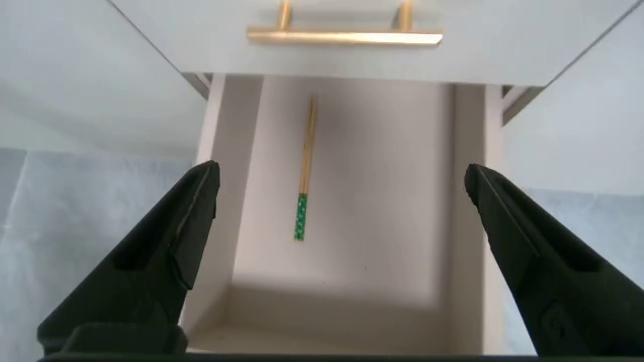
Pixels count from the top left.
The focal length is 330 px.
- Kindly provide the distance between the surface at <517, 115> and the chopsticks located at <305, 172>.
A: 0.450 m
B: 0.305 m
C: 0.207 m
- B
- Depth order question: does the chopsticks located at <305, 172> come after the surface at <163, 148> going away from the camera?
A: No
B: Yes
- A
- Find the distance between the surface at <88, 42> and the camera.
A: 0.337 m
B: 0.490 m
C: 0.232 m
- A
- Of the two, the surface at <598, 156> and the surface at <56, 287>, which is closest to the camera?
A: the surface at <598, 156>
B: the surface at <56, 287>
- A
